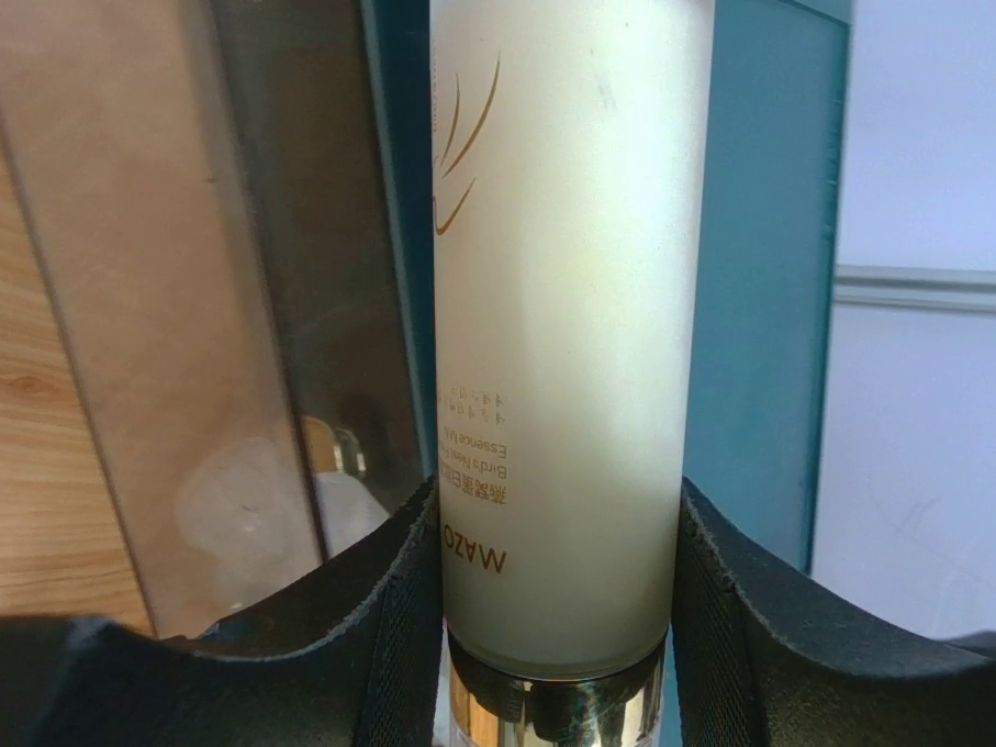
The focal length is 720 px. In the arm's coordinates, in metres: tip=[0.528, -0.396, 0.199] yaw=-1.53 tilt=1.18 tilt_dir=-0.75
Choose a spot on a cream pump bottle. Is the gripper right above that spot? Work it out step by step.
Cream pump bottle: pixel (564, 298)
Where the gripper would land: (111, 412)
Gap right in the image: about -0.038 m (measured in the arm's xy plane; from this camera angle, the point appears right of the landing spot)
Gap up in the image: about 0.041 m
Image right, in the arm's axes = (cos(yaw), sin(yaw)) = (cos(-1.53), sin(-1.53)) = (0.041, -0.999)
Image up, in the arm's axes = (-sin(yaw), cos(yaw)) = (0.999, 0.041)
Move = gap right * image right + gap up * image up = -0.038 * (0.041, -0.999) + 0.041 * (0.999, 0.041) = (0.039, 0.040) m
New position = tip + move = (0.528, -0.396) + (0.039, 0.040) = (0.567, -0.356) m
Length of the move = sqrt(0.039^2 + 0.040^2) = 0.056 m
Lined up (within 0.02 m)? 0.056 >= 0.02, so no
